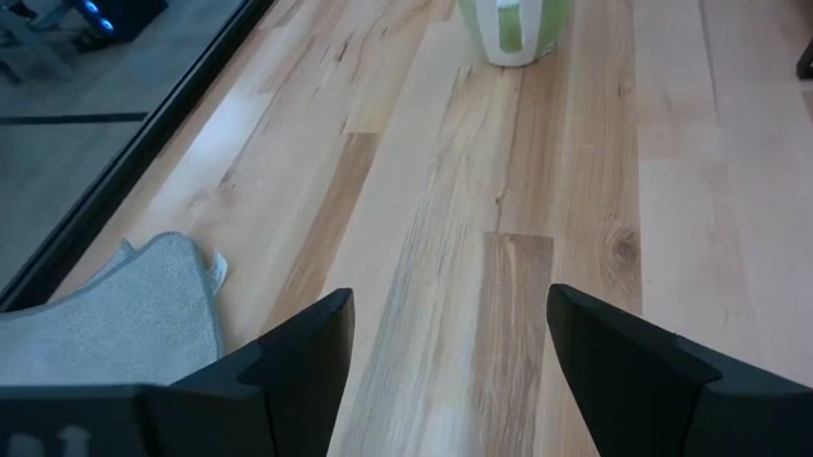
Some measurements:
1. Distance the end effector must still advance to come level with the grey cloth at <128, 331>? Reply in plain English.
121 mm.
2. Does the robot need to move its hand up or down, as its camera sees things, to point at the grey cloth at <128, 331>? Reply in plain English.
Down in the wrist-cam view.
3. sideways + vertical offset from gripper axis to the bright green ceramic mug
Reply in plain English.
Approximately 59 mm to the right and 91 mm up.
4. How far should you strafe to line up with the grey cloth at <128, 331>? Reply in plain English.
187 mm to the left, approximately.
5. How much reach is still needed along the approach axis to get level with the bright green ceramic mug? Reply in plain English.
Around 208 mm to go.
